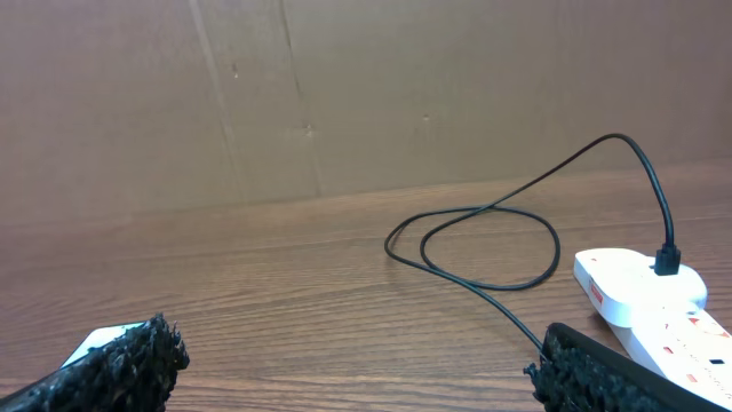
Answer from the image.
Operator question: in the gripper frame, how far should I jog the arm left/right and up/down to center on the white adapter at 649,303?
right: 20.7 cm and down: 10.5 cm
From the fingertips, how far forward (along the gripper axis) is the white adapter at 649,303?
14.3 cm
